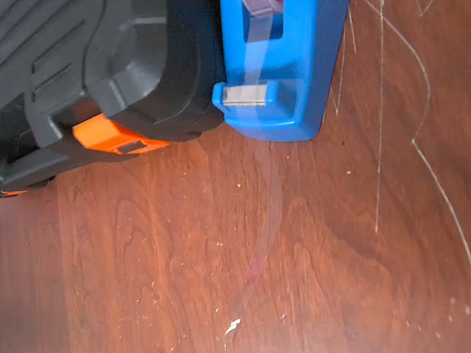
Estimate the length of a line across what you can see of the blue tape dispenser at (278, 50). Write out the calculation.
True size ≈ 5.6 cm
Edge pixels: (224, 48), (337, 53)
Size in pixels = sqrt((337 - 224)^2 + (53 - 48)^2) = 113 px
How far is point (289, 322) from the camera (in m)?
0.16
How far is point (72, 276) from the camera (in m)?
0.29
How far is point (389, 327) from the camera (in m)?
0.14
